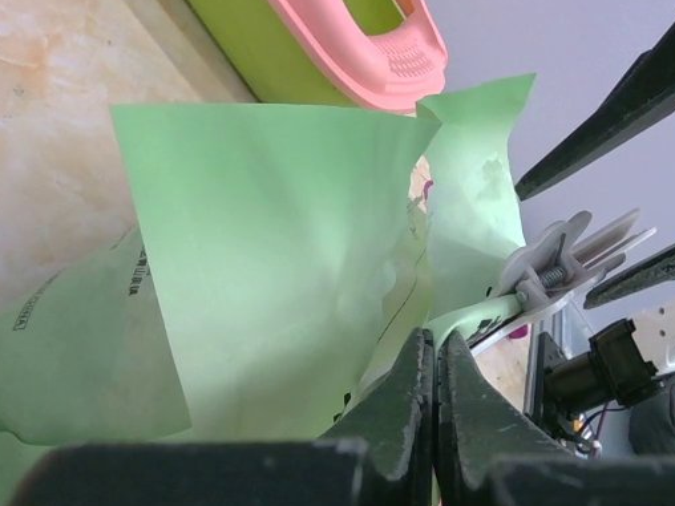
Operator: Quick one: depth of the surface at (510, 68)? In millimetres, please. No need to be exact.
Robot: 808
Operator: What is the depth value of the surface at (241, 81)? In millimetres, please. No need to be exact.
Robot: 481
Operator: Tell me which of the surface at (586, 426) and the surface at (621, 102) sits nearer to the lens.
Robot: surface at (621, 102)
